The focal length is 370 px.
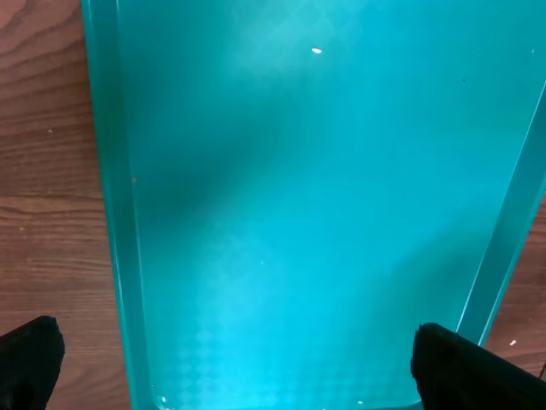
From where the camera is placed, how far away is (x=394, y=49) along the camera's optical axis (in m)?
0.233

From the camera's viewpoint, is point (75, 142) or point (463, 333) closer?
point (75, 142)

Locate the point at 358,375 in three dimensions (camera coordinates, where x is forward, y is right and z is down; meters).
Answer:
(0.348, 0.078, 0.157)

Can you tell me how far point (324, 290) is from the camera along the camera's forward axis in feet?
0.991

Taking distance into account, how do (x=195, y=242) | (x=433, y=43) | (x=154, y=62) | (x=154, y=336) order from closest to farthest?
(x=154, y=62), (x=433, y=43), (x=195, y=242), (x=154, y=336)

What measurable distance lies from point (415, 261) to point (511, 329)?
0.138 m

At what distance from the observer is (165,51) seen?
212 millimetres

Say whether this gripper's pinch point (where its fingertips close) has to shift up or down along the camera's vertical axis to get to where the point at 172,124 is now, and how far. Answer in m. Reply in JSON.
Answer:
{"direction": "up", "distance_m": 0.085}

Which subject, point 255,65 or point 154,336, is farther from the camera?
point 154,336

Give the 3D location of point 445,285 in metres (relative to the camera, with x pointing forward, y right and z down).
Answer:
(0.318, 0.141, 0.066)

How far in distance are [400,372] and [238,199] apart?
23.6cm

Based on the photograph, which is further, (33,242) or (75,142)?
(33,242)

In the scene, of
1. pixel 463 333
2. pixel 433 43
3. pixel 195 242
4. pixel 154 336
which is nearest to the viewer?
pixel 433 43

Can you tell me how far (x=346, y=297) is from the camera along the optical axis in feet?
1.012

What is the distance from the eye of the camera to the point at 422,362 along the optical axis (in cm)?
9.6

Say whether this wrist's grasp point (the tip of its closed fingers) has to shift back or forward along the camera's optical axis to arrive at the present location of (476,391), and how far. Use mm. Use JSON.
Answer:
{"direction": "back", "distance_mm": 19}

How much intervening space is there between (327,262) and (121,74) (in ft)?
0.643

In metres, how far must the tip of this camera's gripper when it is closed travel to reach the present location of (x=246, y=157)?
0.165

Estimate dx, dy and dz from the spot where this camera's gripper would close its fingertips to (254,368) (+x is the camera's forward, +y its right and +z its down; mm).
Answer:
(232, -8, 111)

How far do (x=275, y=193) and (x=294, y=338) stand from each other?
0.137 meters

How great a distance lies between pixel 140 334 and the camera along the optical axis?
0.289m

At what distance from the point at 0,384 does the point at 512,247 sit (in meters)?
0.328

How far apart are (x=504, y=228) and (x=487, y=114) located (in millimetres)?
92

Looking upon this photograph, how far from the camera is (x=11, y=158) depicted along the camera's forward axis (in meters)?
0.224

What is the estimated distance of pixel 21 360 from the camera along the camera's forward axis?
0.240 feet

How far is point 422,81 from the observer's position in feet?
0.801

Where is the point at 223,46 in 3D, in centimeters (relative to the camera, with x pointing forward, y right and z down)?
(21.6, -3.0, -9.4)
